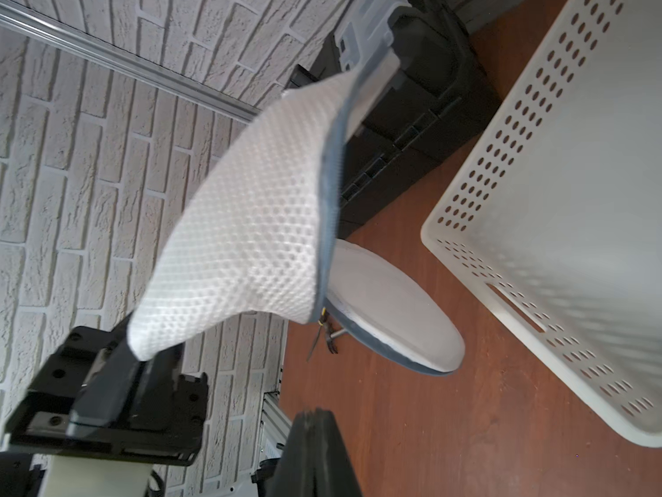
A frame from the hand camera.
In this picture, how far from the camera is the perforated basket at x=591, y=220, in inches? 11.6 inches
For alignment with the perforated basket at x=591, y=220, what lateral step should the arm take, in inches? right: 10.7 inches
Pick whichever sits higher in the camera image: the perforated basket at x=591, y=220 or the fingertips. the perforated basket at x=591, y=220
